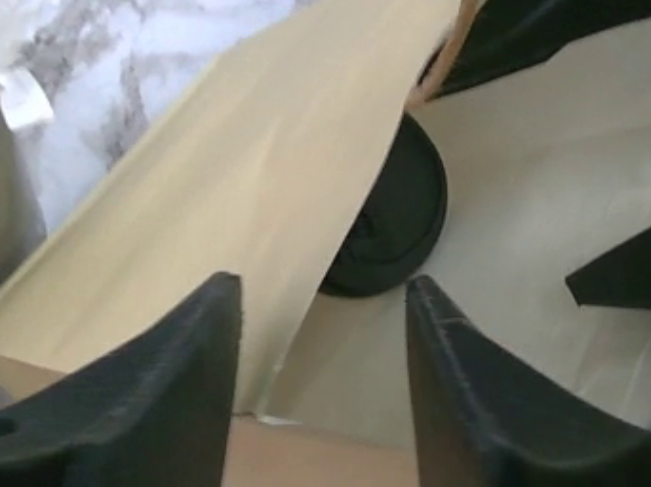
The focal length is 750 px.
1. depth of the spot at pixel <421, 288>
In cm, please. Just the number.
13.3
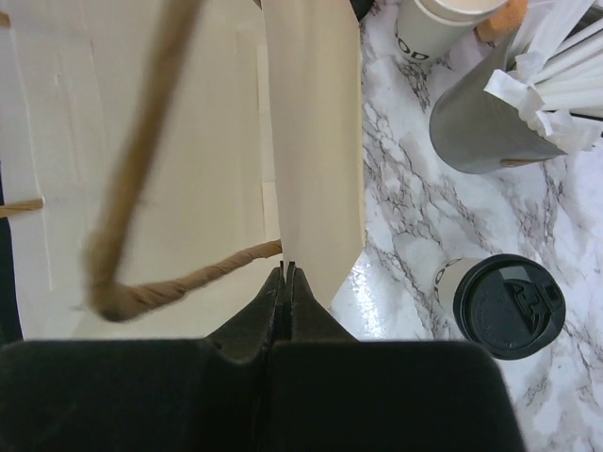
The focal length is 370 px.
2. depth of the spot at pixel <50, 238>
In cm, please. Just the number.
43.5
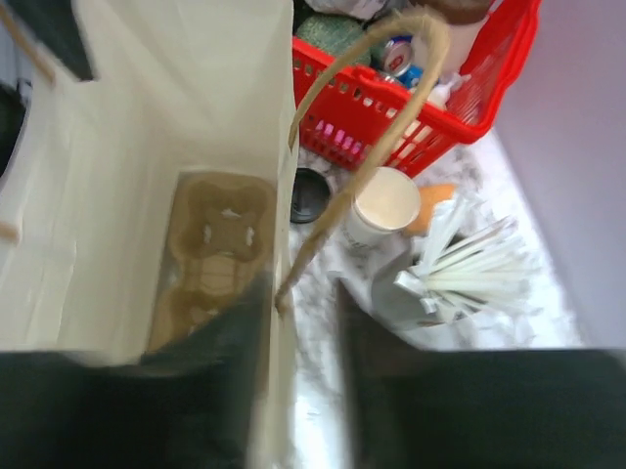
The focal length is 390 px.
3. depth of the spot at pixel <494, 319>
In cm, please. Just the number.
60.3
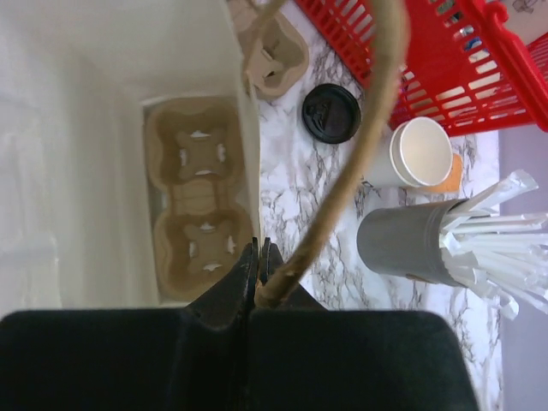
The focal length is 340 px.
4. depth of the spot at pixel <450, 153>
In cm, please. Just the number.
44.6
